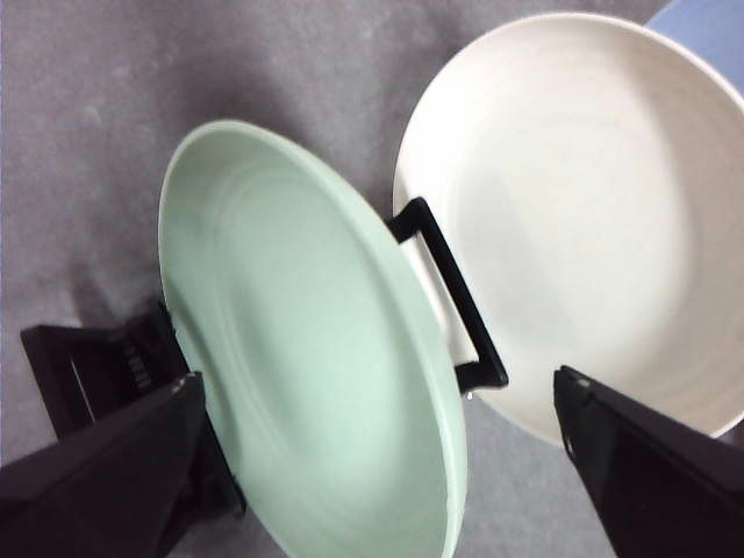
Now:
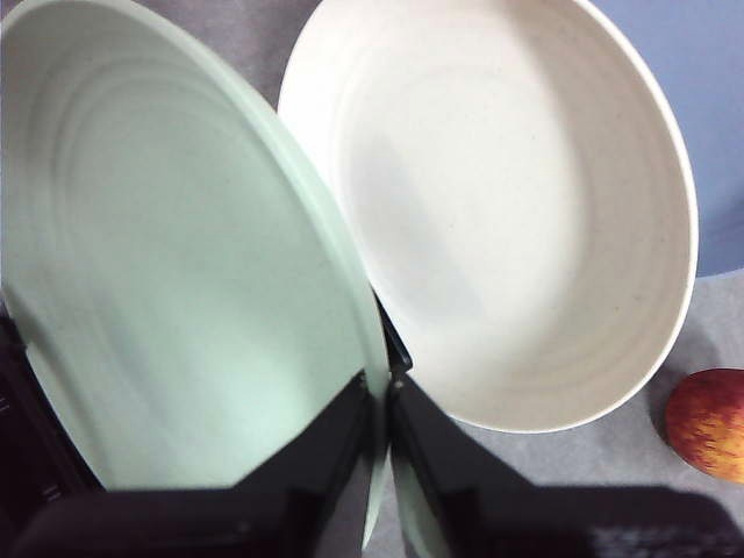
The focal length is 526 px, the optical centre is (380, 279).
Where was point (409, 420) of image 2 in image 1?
on the gripper
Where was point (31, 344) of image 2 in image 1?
[182, 328]
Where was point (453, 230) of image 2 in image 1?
[556, 262]
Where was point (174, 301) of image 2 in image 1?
[323, 299]
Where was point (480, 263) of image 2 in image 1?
[580, 293]
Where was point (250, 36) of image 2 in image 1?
[374, 78]
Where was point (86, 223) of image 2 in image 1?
[255, 229]
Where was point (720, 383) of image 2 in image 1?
out of view
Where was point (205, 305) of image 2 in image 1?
[351, 304]
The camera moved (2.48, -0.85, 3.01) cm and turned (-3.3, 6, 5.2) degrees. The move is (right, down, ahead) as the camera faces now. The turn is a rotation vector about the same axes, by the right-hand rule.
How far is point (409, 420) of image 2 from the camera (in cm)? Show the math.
Same point in image 1: it moves with the camera, so can't triangulate
Estimated depth ≈ 10.0 cm
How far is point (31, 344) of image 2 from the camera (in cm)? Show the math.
Same point in image 1: (182, 328)
Lens distortion: small
Corrected for the turn = (182, 328) rotated by (3.3, -6, -5.2) degrees = (122, 320)
Parallax in x = 122 − 31 = 91 px
Pixels from centre = 122 − 380 = -258 px
Depth = (focal length × move right − pixels from centre × move ahead) / parallax = (526 × 2.48 − (-258) × 3.01) / 91 = (1304.48 − (-776.58)) / 91 = 2081.06 / 91 = 22.9 cm
